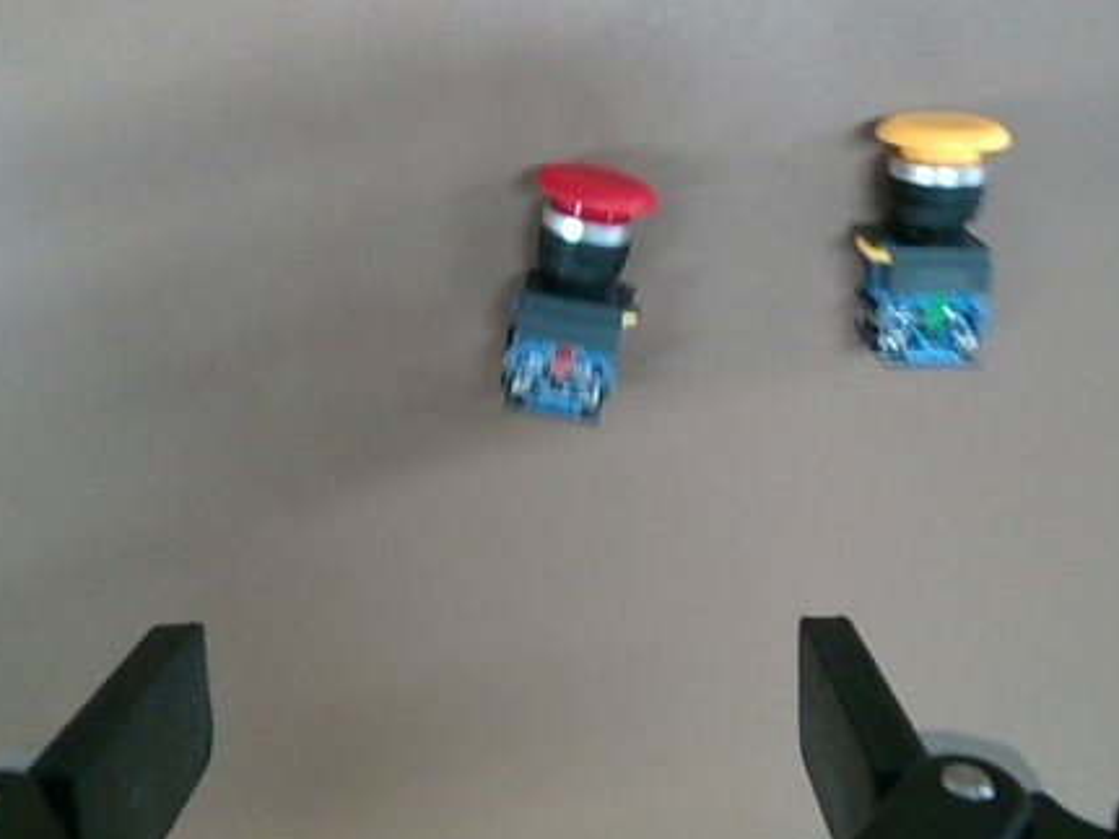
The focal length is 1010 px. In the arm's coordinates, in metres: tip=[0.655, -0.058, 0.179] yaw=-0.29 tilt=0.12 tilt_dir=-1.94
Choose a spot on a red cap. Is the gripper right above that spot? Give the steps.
Red cap: pixel (590, 190)
Spot straight below the gripper: (534, 345)
Offset right in the picture ≈ 0.018 m
Offset up in the picture ≈ 0.048 m
Picture right, in the arm's axes = (cos(yaw), sin(yaw)) = (cos(-0.29), sin(-0.29)) = (0.958, -0.286)
Picture up, in the arm's axes = (-sin(yaw), cos(yaw)) = (0.286, 0.958)
Move = offset right × picture right + offset up × picture up = 0.018 × (0.958, -0.286) + 0.048 × (0.286, 0.958) = (0.031, 0.041) m
Target = tip + move = (0.655, -0.058) + (0.031, 0.041) = (0.686, -0.017) m
Distance to move = √(0.031² + 0.041²) = 0.051 m
Lined up (within 0.02 m)? 0.051 ≥ 0.02, so no
